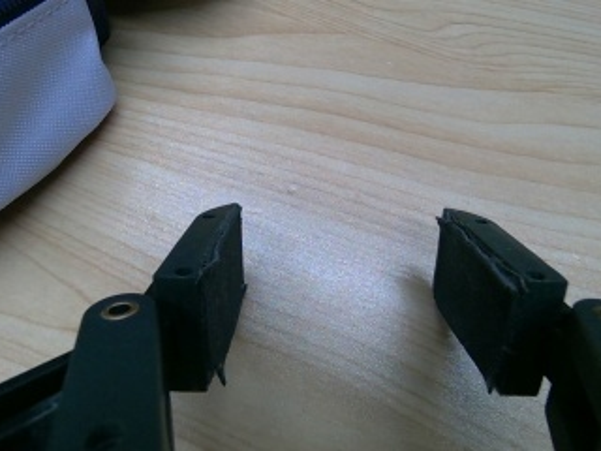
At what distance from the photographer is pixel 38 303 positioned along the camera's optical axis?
0.11 metres

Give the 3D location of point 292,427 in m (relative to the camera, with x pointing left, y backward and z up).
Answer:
(0.002, -0.092, -0.046)

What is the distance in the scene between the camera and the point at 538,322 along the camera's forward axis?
65mm

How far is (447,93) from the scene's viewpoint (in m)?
0.14

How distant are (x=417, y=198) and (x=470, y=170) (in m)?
0.02

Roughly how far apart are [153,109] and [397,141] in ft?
0.27

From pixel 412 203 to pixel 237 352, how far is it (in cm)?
6.5

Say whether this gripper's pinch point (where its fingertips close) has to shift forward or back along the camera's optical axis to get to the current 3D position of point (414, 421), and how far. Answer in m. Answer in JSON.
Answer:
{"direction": "back", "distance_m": 0.019}

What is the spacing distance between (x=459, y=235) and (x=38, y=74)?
0.382ft

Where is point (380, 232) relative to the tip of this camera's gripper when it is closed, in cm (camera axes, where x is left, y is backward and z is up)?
(-1.2, -0.5, 0.5)

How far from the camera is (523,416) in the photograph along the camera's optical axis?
0.308ft

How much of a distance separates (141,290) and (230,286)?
0.04 meters

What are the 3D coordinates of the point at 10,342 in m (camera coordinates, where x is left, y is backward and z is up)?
(0.071, -0.101, -0.029)

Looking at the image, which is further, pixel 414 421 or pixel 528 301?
pixel 414 421

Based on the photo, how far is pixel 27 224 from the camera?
0.386ft

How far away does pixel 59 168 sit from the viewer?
12.8 centimetres

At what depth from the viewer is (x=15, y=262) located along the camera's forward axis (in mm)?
112

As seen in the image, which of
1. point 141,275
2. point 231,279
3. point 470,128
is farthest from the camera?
point 470,128

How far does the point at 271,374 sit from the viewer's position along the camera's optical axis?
9.8cm

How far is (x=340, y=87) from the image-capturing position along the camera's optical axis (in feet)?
0.48

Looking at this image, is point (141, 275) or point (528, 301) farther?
point (141, 275)

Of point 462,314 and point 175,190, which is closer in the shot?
point 462,314

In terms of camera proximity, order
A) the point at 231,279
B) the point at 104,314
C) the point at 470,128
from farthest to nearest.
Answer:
1. the point at 470,128
2. the point at 231,279
3. the point at 104,314

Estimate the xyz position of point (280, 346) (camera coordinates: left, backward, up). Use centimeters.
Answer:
(0.5, -10.1, -3.0)

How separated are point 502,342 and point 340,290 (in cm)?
4.7

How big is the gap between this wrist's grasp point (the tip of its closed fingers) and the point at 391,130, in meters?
0.05

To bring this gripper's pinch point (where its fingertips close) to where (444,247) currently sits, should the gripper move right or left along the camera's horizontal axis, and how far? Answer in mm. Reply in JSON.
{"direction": "right", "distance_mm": 21}
